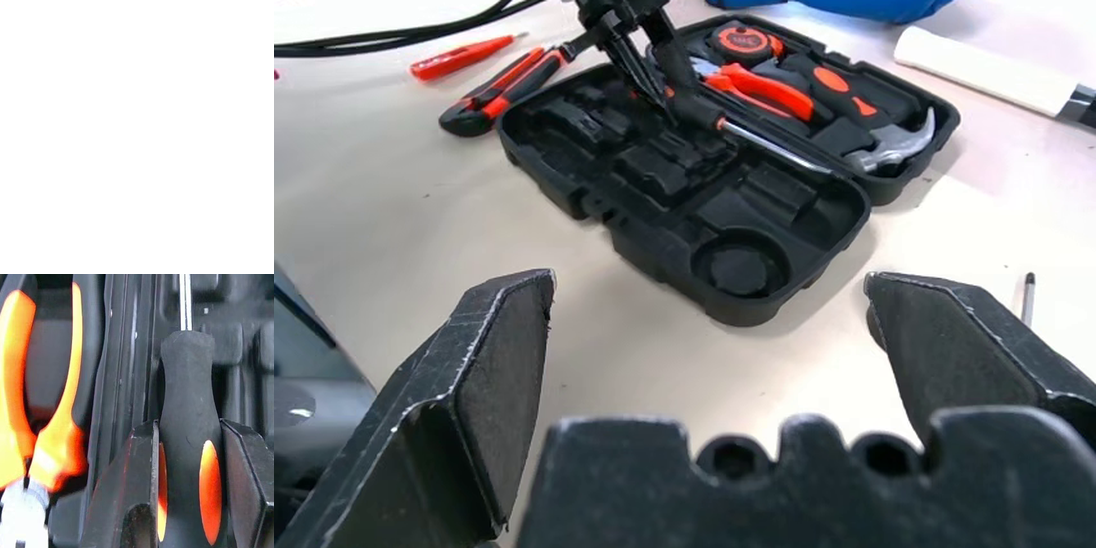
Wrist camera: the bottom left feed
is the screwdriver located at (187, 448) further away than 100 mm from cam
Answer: No
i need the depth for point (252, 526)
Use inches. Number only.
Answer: 2.4
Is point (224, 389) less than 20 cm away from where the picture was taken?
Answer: Yes
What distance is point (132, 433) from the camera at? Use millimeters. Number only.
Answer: 86
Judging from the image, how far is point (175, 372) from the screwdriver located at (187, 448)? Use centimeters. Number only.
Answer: 2.7
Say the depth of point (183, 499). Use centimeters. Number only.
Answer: 7.7
